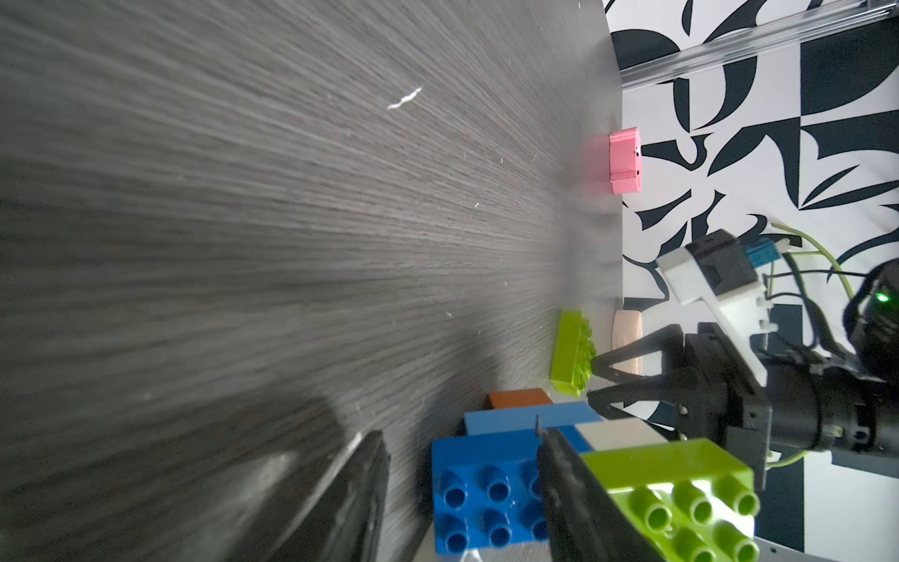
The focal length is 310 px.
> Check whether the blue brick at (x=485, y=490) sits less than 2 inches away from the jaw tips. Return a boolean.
true
